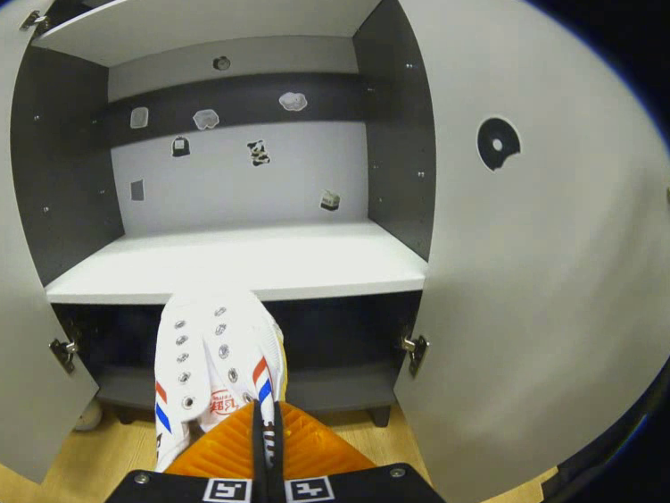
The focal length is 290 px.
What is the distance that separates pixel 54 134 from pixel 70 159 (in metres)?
0.056

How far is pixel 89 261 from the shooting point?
30.3 cm

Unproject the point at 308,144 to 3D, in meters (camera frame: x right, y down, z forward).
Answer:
(-0.039, -0.218, 0.483)

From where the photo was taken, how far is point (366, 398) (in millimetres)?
383

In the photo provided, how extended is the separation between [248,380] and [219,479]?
75 millimetres

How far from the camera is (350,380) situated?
1.386 ft

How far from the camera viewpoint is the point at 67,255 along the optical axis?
0.264m

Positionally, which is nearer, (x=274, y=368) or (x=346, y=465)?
(x=346, y=465)

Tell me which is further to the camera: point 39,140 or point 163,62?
point 163,62

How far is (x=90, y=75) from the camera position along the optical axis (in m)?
0.257

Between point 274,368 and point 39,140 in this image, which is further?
point 39,140

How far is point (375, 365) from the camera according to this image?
1.472ft

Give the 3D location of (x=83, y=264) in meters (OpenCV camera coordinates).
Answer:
(-0.349, 0.016, 0.289)

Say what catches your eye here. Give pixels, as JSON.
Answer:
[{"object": "white canvas shoe", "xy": [217, 359]}]

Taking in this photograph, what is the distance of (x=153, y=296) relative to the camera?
240mm

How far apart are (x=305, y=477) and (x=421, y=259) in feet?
0.980

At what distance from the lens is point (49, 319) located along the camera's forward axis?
21.5 centimetres

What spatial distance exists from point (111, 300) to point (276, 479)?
10.85 inches
